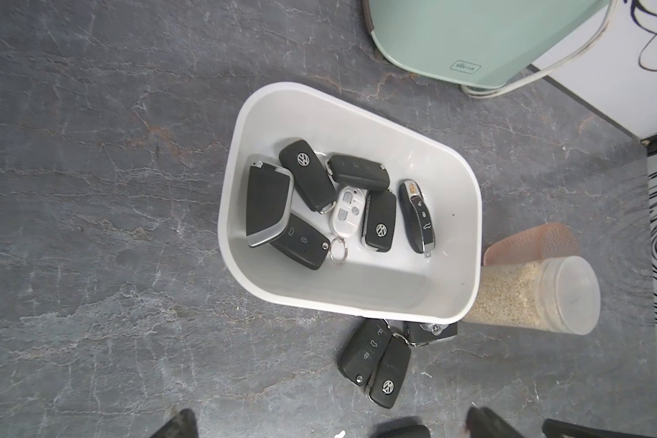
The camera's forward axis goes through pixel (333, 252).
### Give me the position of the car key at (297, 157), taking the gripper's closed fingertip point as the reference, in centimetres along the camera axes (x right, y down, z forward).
(-3.3, -14.1, 17.8)

